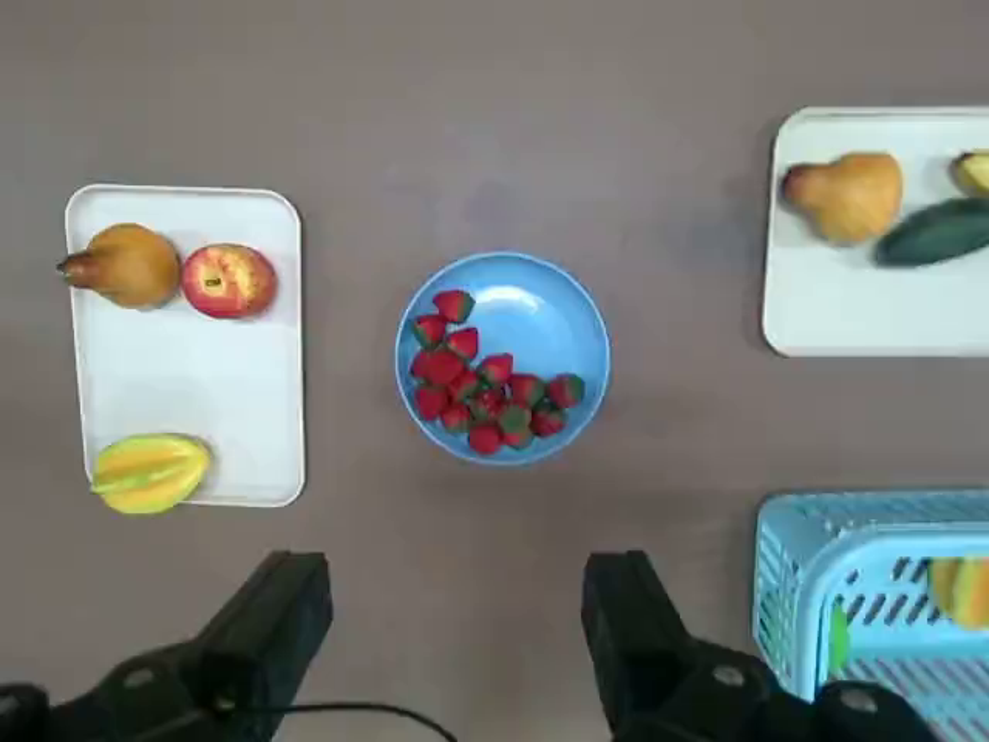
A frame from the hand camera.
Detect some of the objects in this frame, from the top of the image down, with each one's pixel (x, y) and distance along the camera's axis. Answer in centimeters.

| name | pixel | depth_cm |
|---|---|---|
| green cucumber | [955, 228] | 50.8 |
| red apple | [223, 280] | 51.1 |
| white tray | [821, 299] | 55.9 |
| red strawberry | [455, 306] | 54.0 |
| blue bowl | [530, 308] | 56.3 |
| red strawberry | [428, 330] | 54.2 |
| red strawberry | [464, 342] | 54.6 |
| red strawberry | [444, 365] | 54.9 |
| red strawberry | [496, 370] | 54.6 |
| red strawberry | [467, 382] | 54.9 |
| white tray | [234, 385] | 58.6 |
| red strawberry | [564, 390] | 55.0 |
| red strawberry | [527, 390] | 54.8 |
| red strawberry | [430, 401] | 55.6 |
| red strawberry | [513, 416] | 53.5 |
| red strawberry | [456, 418] | 55.8 |
| red strawberry | [547, 421] | 55.5 |
| red strawberry | [482, 438] | 56.0 |
| blue plastic basket | [870, 555] | 42.0 |
| green object | [839, 642] | 53.2 |

